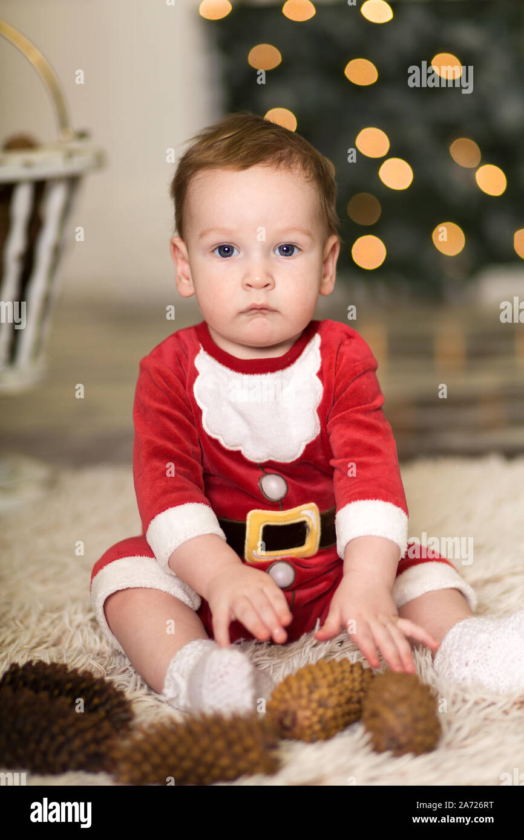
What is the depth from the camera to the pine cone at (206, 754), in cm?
61.4
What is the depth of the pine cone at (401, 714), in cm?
64.7
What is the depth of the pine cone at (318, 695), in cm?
67.7
